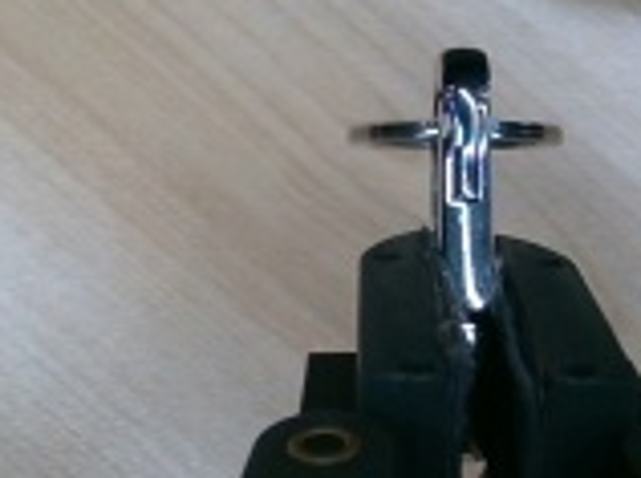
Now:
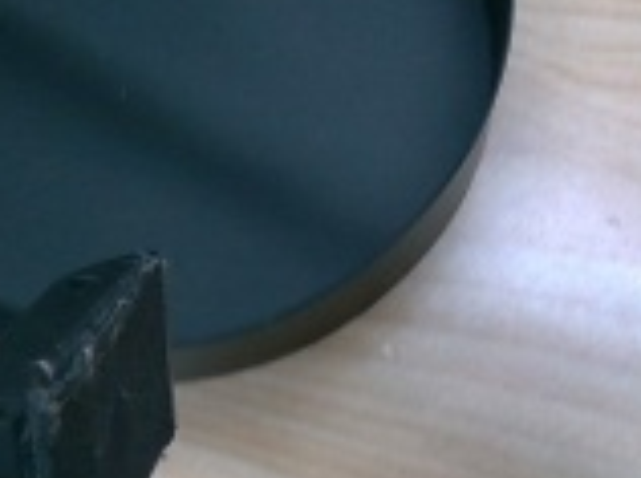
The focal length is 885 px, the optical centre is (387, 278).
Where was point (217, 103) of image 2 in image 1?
out of view
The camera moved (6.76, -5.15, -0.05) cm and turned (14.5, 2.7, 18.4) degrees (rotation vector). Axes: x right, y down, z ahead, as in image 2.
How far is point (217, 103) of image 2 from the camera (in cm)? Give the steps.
Same point in image 1: out of view, so can't triangulate
Depth ≈ 20.1 cm
